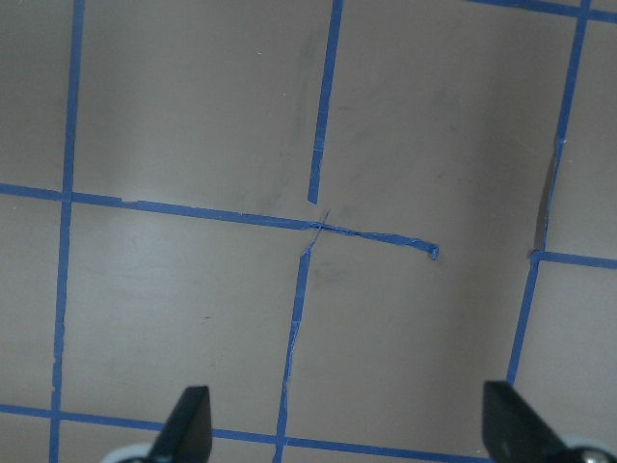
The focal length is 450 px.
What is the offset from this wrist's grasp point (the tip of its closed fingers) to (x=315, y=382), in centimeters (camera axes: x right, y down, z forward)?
(-0.6, 10.3, 32.2)

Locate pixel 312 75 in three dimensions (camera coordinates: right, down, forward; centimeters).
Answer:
(0.3, -15.2, 43.3)

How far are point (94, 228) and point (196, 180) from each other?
115 mm

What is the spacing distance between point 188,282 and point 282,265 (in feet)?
0.326

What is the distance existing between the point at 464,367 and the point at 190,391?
40.8 centimetres

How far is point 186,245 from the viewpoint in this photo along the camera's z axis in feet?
1.501

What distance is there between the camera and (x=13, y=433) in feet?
1.599

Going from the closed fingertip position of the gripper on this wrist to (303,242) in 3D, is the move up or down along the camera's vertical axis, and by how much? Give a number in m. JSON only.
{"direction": "up", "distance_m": 0.048}

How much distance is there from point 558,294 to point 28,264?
1.811 feet

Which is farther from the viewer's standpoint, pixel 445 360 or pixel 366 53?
pixel 445 360

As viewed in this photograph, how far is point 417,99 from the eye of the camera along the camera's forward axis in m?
0.438

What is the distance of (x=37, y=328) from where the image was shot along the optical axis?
18.47 inches

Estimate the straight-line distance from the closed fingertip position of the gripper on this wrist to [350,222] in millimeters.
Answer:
305

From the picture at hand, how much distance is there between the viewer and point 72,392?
481 millimetres

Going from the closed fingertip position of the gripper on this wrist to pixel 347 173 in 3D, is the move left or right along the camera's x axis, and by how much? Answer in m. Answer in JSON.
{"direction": "right", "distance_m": 0.026}

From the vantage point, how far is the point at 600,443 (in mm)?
497

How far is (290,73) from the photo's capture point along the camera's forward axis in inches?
17.03

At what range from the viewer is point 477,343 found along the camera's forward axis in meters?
0.477

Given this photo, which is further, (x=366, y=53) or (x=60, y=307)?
(x=60, y=307)

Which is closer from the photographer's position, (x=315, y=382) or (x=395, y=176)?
(x=395, y=176)

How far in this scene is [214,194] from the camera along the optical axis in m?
0.450

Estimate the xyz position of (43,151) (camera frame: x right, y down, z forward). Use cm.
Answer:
(-26.3, -8.0, 44.1)

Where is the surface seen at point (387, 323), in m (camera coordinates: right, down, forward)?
(0.082, 0.096, 0.473)

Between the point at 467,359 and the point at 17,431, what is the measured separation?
19.51 inches

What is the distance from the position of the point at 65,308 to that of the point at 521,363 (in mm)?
487
